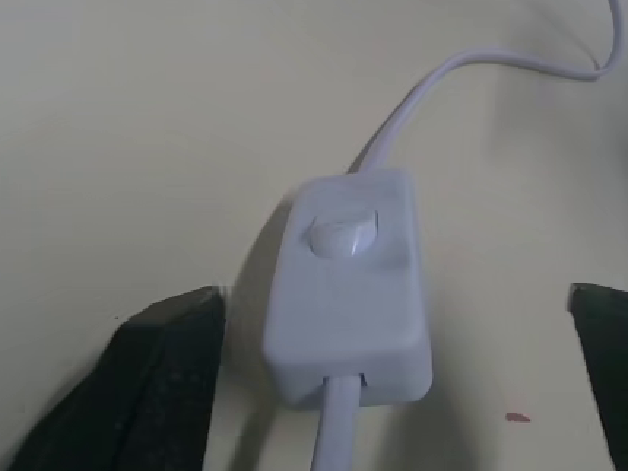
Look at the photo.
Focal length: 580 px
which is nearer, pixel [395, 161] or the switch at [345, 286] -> the switch at [345, 286]
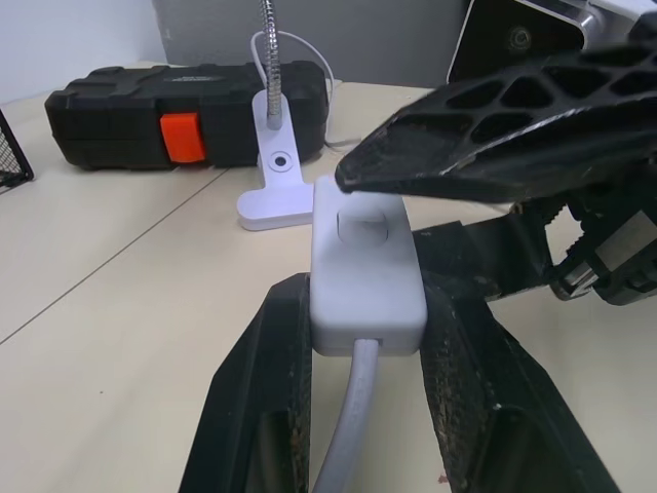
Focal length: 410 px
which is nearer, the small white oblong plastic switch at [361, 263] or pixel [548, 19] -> the small white oblong plastic switch at [361, 263]
